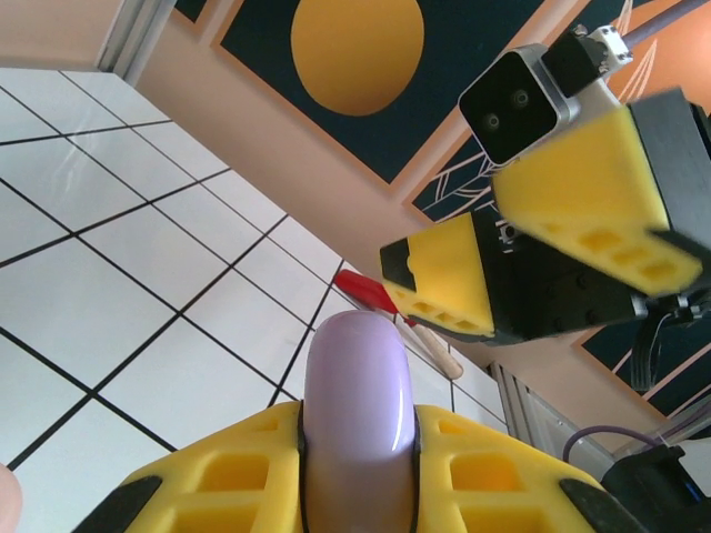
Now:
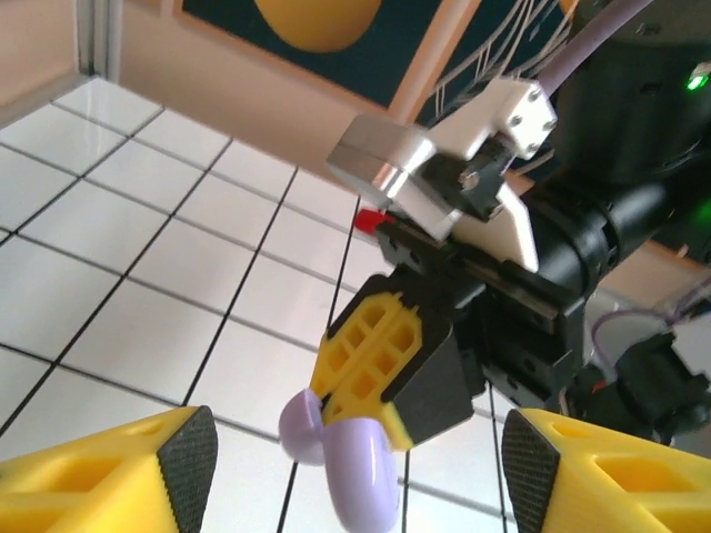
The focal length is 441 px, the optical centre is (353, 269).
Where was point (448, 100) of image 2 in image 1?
[448, 189]
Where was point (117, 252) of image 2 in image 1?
[75, 210]
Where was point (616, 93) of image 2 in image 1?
moved
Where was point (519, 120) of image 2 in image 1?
moved
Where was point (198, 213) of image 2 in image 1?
[177, 211]
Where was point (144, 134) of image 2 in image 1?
[144, 131]
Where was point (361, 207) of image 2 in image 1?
[343, 267]
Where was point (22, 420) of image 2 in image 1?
out of view
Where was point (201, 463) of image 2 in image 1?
on the gripper
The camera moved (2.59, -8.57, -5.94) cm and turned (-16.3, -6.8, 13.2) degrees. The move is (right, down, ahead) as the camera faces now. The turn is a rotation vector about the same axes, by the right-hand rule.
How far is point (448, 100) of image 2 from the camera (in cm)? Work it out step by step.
In image 1: (448, 189)
Lens distortion: small
With the camera's turn undone = (448, 189) rotated by (16.3, 6.8, -13.2) degrees = (478, 14)
Disparity in y = 14 - 100 = -86 px
Pixels from centre = 14 - 269 = -255 px
Depth = (focal length * move down - pixels from centre * move ahead) / disparity = (441 * (-8.57) - (-255) * (-5.94)) / (-86) = (-3779.37 - 1514.7) / (-86) = -5294.07 / (-86) = 61.6 cm
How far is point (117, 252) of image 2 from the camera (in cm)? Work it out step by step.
In image 1: (75, 210)
Lens distortion: small
With the camera's turn undone = (75, 210) rotated by (16.3, 6.8, -13.2) degrees = (109, 145)
Disparity in y = 145 - 252 = -107 px
Pixels from centre = 145 - 269 = -124 px
Depth = (focal length * move down - pixels from centre * move ahead) / disparity = (441 * (-8.57) - (-124) * (-5.94)) / (-107) = (-3779.37 - 736.56) / (-107) = -4515.93 / (-107) = 42.2 cm
